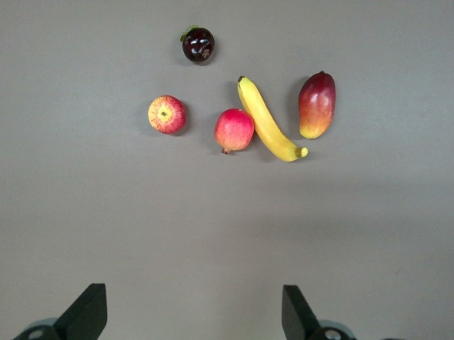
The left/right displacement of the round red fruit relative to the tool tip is 0.048 m to the right.
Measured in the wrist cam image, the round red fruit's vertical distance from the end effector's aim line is 0.133 m up.
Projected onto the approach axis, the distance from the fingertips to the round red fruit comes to 0.392 m.
